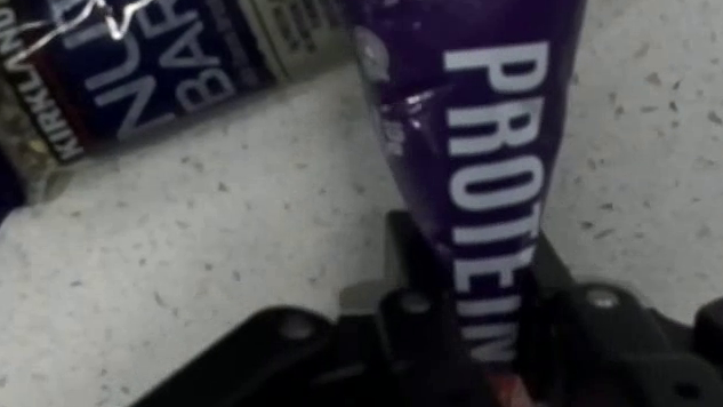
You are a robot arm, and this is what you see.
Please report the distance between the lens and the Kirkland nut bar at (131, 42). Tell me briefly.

The range from the camera to the Kirkland nut bar at (131, 42) is 5.8 in.

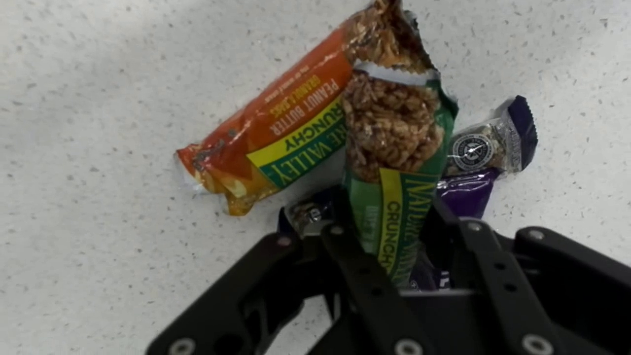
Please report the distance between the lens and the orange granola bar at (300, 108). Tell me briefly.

The range from the camera to the orange granola bar at (300, 108) is 6.0 in.

